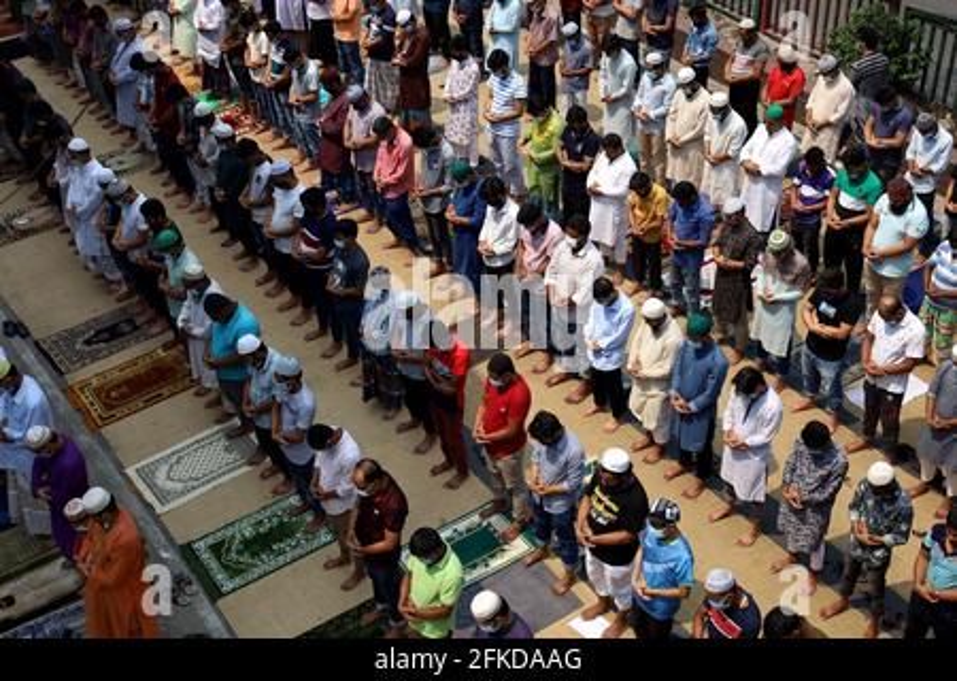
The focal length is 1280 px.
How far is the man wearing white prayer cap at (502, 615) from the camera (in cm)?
748.4
